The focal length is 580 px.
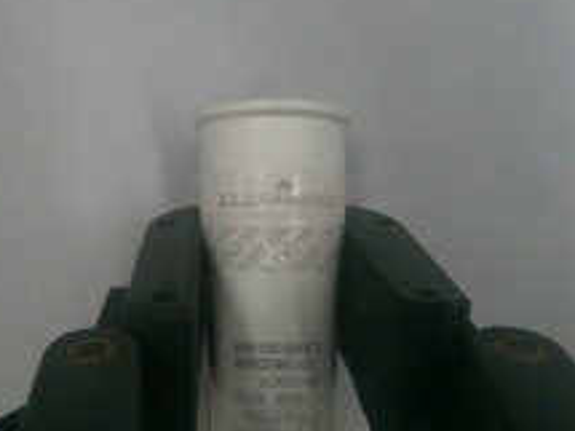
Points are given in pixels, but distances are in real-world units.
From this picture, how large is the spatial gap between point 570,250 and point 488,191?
20 millimetres

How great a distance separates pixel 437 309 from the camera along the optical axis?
0.067 meters

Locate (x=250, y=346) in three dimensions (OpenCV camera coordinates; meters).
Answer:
(-0.005, 0.017, 0.076)

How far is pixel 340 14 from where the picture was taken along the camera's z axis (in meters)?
0.117

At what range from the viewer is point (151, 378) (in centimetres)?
6.3

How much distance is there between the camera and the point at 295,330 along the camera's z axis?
3.01 inches

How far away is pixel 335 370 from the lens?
8.1 cm

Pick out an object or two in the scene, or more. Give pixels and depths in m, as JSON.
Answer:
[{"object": "white tube", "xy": [271, 298], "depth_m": 0.076}]

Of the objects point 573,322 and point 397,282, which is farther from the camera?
point 573,322

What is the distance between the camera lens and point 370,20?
0.118 m

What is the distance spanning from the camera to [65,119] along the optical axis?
0.108 meters

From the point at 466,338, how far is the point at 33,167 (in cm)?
8.1

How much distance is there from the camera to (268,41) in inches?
4.50

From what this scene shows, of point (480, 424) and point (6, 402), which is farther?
point (6, 402)

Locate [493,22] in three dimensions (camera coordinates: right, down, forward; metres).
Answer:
(0.040, -0.038, 0.121)

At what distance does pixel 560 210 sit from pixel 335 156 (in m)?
0.062

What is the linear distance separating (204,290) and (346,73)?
57 mm
